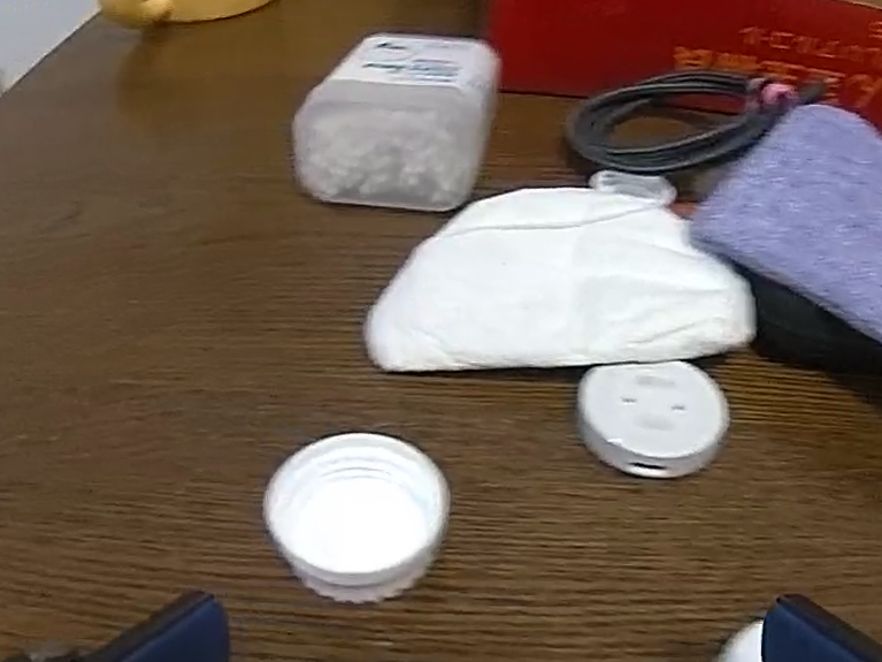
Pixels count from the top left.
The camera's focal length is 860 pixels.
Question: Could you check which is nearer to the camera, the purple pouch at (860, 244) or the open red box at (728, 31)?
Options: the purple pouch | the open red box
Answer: the purple pouch

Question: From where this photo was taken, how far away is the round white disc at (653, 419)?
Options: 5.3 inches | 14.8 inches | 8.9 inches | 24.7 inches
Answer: 8.9 inches

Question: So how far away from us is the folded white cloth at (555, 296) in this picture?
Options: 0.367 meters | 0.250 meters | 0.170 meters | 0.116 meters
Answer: 0.250 meters

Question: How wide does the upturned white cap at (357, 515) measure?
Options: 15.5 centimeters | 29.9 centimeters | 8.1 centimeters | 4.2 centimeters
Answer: 4.2 centimeters

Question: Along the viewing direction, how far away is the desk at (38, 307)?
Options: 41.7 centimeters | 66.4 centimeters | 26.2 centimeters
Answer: 26.2 centimeters

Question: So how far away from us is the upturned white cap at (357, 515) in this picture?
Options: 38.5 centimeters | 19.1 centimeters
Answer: 19.1 centimeters

